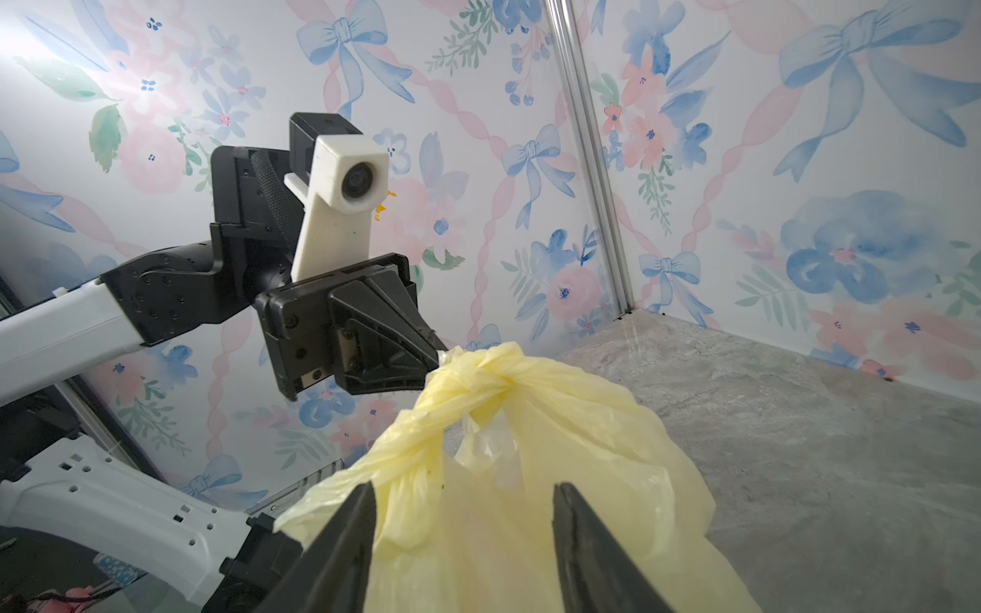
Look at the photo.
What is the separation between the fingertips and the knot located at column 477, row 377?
5.4 cm

